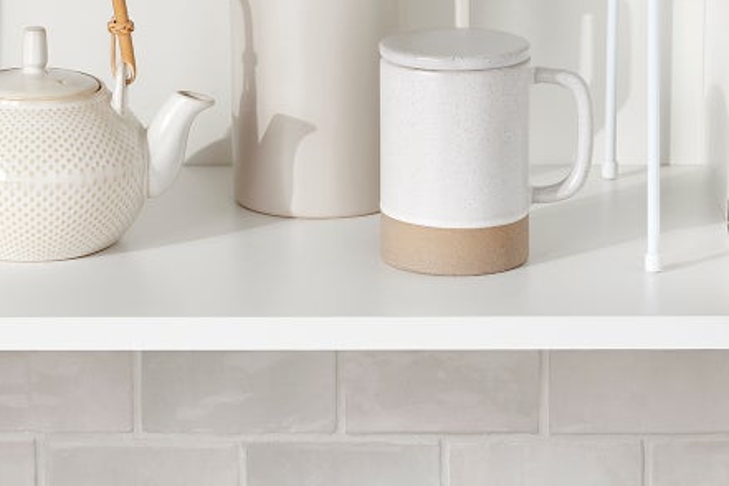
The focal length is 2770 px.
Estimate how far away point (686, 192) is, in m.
1.69
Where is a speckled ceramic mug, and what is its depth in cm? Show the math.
Pixel: (463, 147)
Endpoints: (457, 273), (470, 28)
Size in pixels = sqrt((470 - 457)^2 + (273 - 28)^2) = 245 px
Physical size ≈ 13.7 cm
Depth = focal length * physical size / size in pixels = 2770 * 13.7 / 245 = 154.9 cm
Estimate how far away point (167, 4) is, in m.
1.73
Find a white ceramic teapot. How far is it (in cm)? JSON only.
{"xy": [43, 141], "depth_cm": 155.6}
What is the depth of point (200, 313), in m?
1.50
